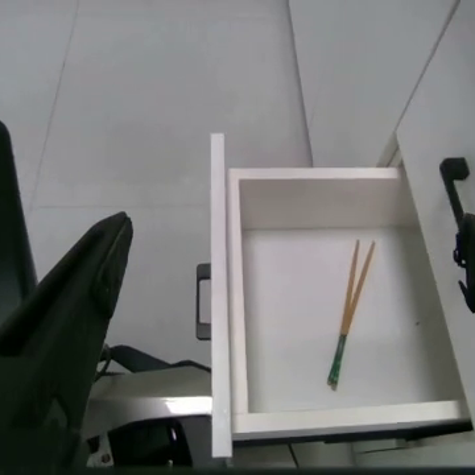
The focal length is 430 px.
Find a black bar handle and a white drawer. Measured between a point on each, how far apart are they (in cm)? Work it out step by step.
Black bar handle: at (453, 165), depth ≈ 40.1 cm
White drawer: at (292, 213), depth ≈ 65.0 cm
Difference in the image plane ≈ 14.0 cm
Depth difference = 65.0 - 40.1 = 24.9 cm
Distance = sqrt(difference in the image plane^2 + depth difference^2) = sqrt(14.0^2 + 24.9^2) = 28.6 cm
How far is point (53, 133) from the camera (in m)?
1.242
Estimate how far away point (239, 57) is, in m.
1.345
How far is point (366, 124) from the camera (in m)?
0.688
